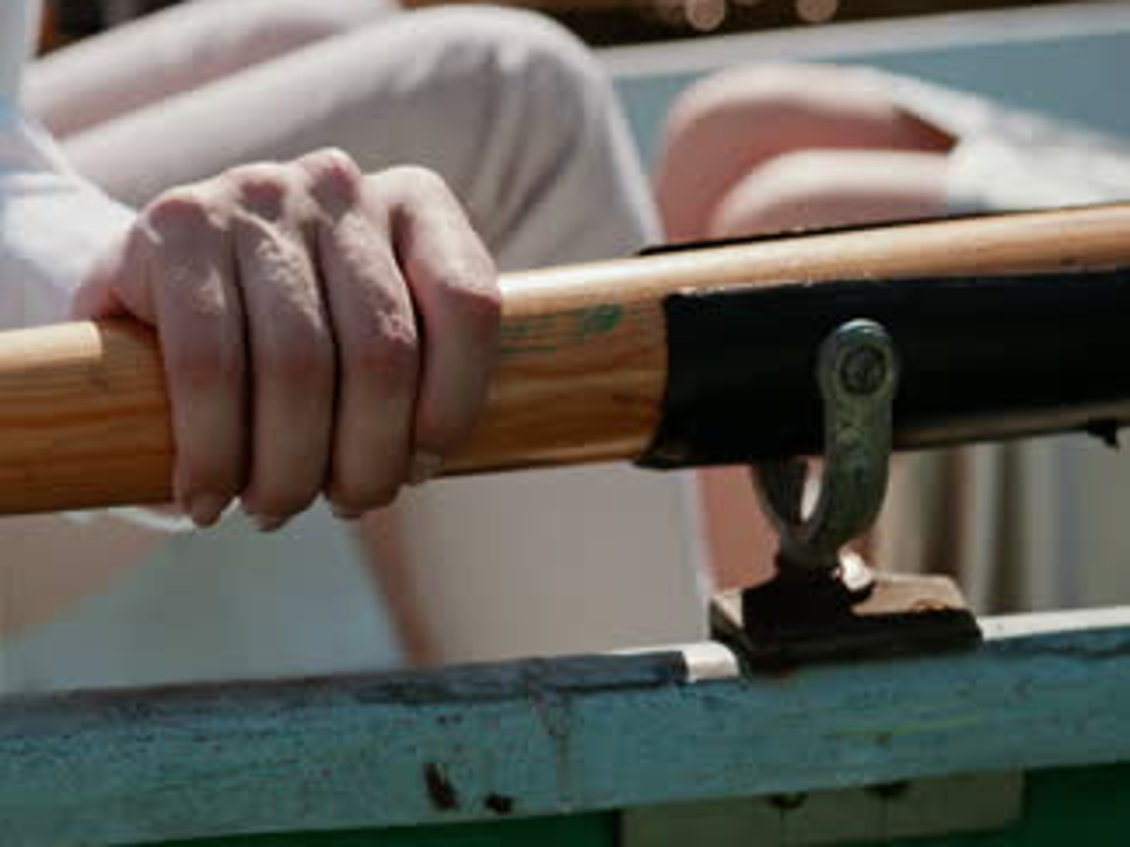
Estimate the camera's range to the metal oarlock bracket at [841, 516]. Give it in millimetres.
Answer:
822
